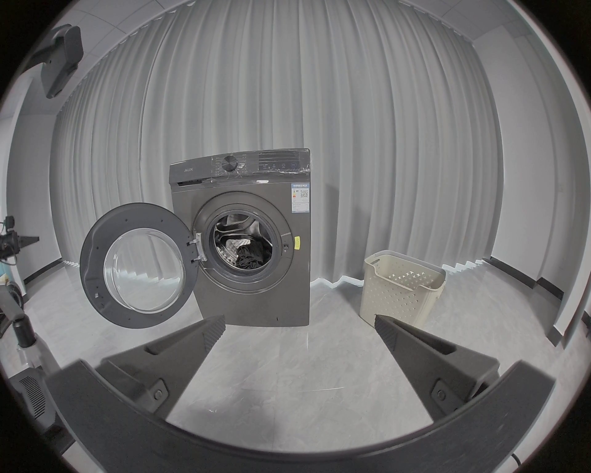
how far is it the surface at (398, 149) to the surface at (254, 155)
Report lengths in centimetres. Digits only.

93.0

Locate the basket with one point. Write can't see it for anything that's not in the picture.

(400, 286)

